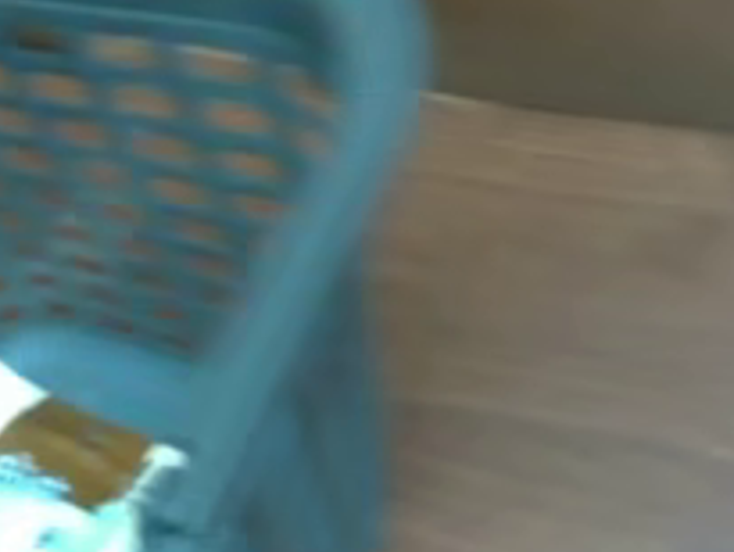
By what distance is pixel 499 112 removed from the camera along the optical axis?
2.094 ft

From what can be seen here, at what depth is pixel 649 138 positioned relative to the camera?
613 millimetres

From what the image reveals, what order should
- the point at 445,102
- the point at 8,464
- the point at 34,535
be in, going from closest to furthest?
the point at 34,535 → the point at 8,464 → the point at 445,102

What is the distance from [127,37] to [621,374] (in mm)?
285

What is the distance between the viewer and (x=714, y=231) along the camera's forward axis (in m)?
0.577

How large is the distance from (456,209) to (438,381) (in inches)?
3.82

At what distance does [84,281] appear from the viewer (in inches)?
20.52

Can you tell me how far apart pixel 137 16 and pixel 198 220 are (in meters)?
0.105

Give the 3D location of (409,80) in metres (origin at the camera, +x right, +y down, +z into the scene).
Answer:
(0.008, -0.044, 0.282)

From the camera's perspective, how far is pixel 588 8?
59.7 centimetres

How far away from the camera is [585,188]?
60.2 cm

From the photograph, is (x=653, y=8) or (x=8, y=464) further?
(x=653, y=8)

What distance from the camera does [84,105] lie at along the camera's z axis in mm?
404

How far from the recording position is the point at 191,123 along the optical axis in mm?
384

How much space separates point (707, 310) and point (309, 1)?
0.307 metres

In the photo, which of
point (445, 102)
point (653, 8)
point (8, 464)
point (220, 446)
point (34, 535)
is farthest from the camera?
point (445, 102)

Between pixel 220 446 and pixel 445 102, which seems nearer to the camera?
pixel 220 446

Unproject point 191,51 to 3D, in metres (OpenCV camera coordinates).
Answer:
(-0.055, -0.068, 0.360)

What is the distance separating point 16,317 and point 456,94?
10.31 inches

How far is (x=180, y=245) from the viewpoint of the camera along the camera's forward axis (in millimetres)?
461

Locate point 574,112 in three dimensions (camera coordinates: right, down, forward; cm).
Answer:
(10.0, -8.0, 63.0)

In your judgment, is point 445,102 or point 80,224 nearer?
point 80,224

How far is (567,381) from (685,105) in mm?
157
